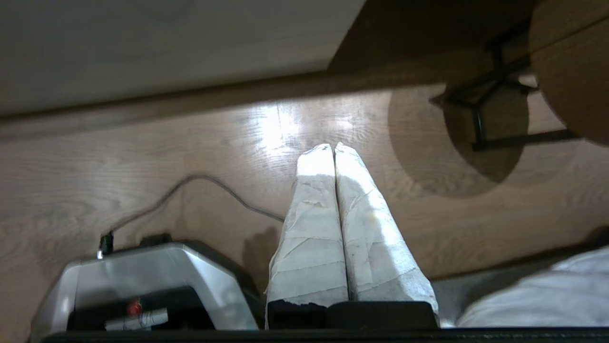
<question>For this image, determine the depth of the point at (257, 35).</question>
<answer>57.9 centimeters.</answer>
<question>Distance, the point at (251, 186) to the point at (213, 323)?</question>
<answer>39.2 centimeters.</answer>
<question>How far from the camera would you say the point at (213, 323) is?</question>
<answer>67.3 centimeters.</answer>
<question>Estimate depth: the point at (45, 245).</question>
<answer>86.7 centimeters.</answer>
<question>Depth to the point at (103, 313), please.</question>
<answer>65.4 centimeters.</answer>
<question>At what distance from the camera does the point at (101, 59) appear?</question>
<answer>56.5 centimeters.</answer>
